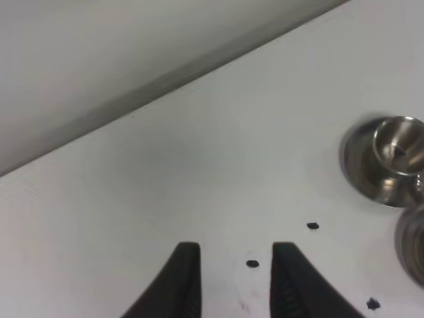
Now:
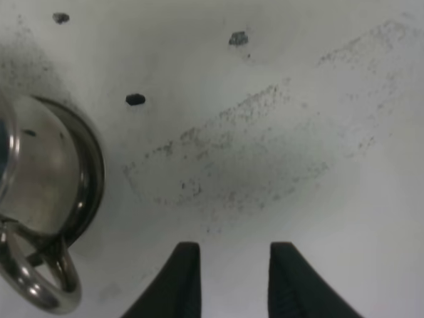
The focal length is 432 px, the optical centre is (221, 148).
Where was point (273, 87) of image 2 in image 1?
out of view
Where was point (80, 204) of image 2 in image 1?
out of view
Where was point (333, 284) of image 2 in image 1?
out of view
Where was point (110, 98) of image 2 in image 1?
out of view
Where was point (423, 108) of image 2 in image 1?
out of view
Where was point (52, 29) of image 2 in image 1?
out of view
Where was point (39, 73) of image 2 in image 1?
out of view
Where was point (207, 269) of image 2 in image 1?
out of view
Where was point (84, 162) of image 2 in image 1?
out of view
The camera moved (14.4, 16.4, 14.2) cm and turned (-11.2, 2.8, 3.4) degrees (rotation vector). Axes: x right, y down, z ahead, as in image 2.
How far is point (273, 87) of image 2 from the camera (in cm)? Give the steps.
Same point in image 1: out of view, so can't triangulate
Estimated depth ≈ 24.9 cm
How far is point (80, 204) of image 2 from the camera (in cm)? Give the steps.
Same point in image 1: out of view, so can't triangulate
Estimated depth ≈ 22.3 cm
